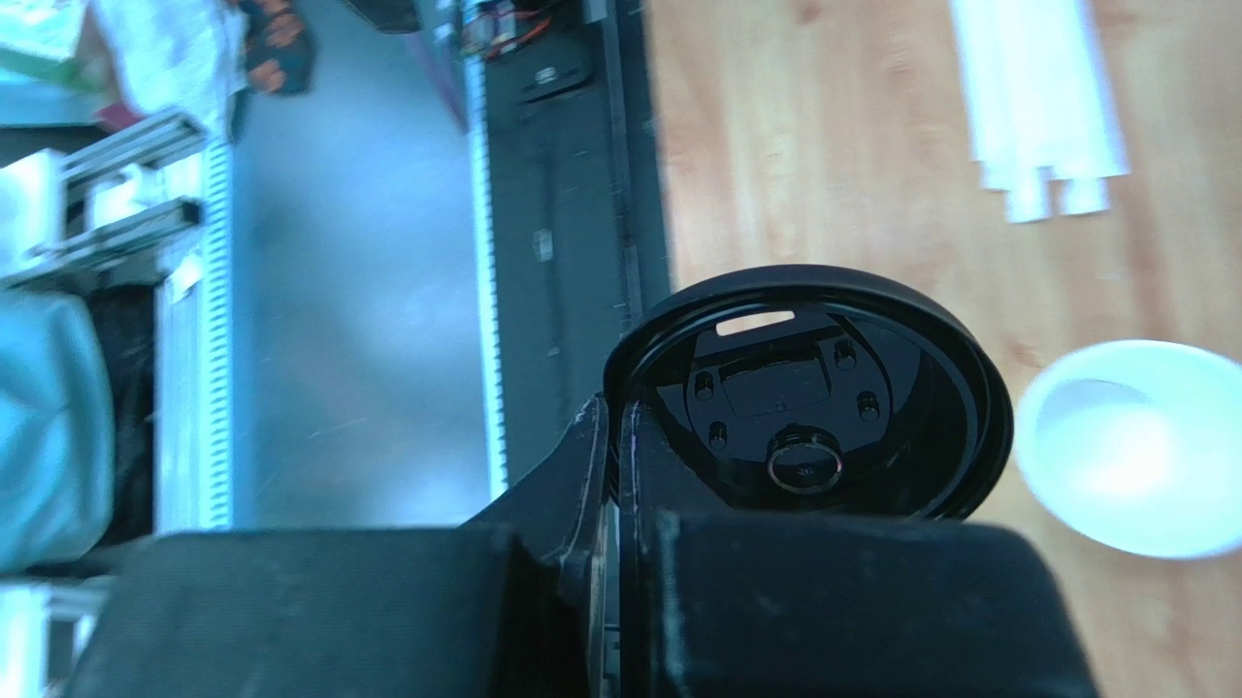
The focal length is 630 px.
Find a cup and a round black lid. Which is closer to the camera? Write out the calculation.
Cup: at (1138, 445), depth ≈ 32.9 cm
Round black lid: at (808, 393), depth ≈ 14.6 cm
Comparison: 14.6 < 32.9
Answer: round black lid
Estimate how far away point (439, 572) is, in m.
0.032
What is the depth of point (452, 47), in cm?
55.9
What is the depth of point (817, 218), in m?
0.413
